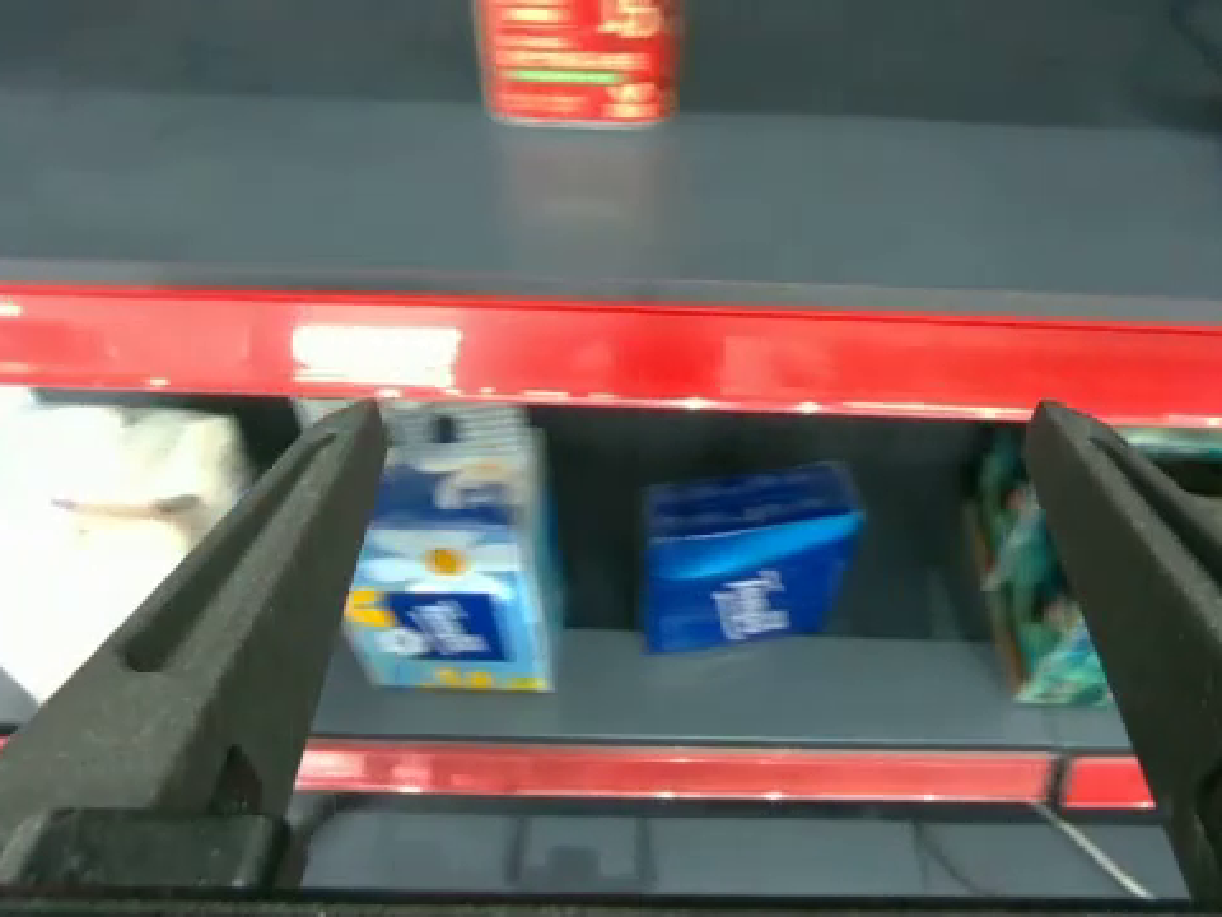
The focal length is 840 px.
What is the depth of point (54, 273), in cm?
31.6
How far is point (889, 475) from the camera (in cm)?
78.4
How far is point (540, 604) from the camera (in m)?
0.57
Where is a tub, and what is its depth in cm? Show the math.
Pixel: (584, 59)
Endpoints: (479, 63), (673, 63)
Apparent span = 673 - 479 = 194 px
True span ≈ 8.5 cm
Distance = focal length × true span / apparent span = 840 × 8.5 / 194 = 36.8 cm
